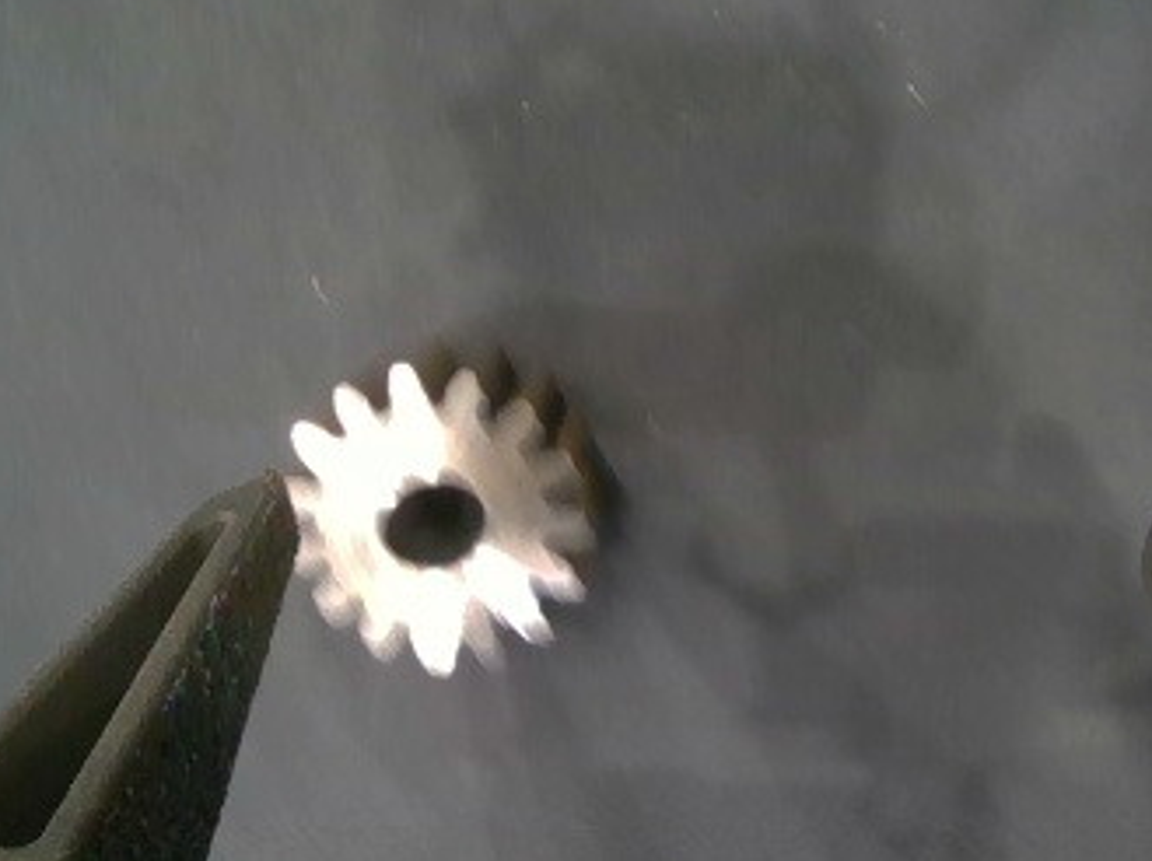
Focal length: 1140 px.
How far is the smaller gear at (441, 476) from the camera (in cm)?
17.6
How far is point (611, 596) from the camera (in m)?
0.19
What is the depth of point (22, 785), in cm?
8.4
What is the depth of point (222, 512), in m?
0.11
